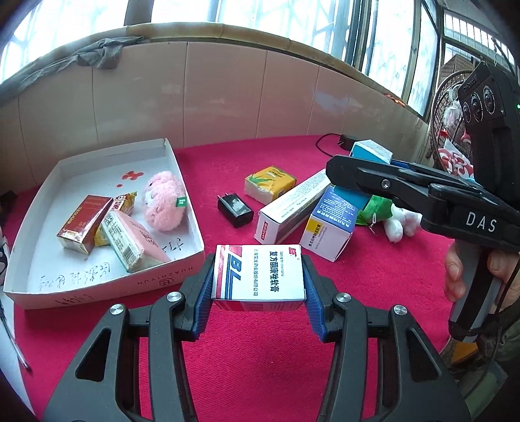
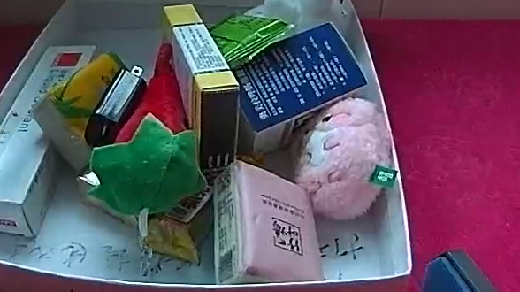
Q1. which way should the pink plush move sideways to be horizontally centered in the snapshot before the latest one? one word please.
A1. right

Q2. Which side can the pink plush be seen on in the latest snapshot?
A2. right

